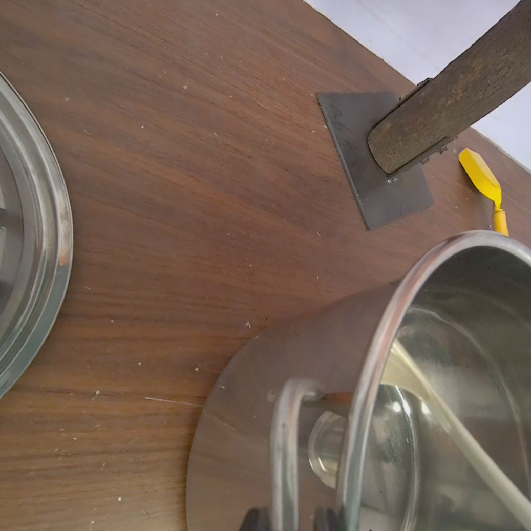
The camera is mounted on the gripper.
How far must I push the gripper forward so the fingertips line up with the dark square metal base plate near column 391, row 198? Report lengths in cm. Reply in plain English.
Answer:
Along where the gripper points, the separation between its tips and the dark square metal base plate is 36.9 cm.
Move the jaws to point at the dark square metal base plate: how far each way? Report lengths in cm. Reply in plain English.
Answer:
Relative to where the gripper currently aims, the dark square metal base plate lies 12.8 cm right and 1.2 cm up.
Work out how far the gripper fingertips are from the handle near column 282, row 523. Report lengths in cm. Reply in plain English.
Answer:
The handle near column 282, row 523 is located 0.7 cm from the end effector's fingertips.
